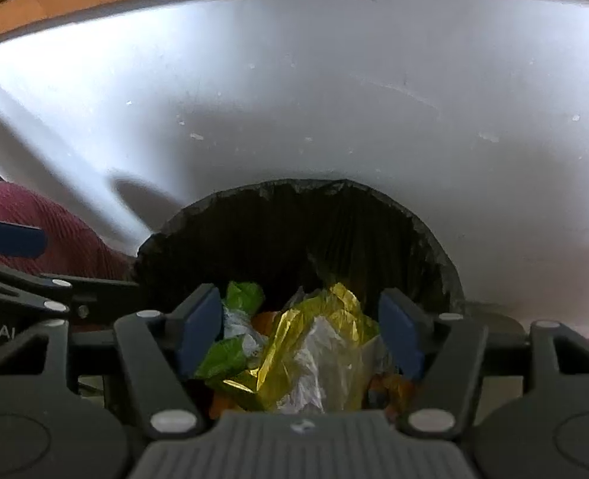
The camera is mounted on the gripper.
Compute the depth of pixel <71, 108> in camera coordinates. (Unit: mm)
424

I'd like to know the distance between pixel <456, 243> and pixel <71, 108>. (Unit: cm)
42.3

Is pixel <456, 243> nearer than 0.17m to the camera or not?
no

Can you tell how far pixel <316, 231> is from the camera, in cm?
38.9

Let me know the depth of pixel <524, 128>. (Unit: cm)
25.4

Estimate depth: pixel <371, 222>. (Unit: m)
0.352

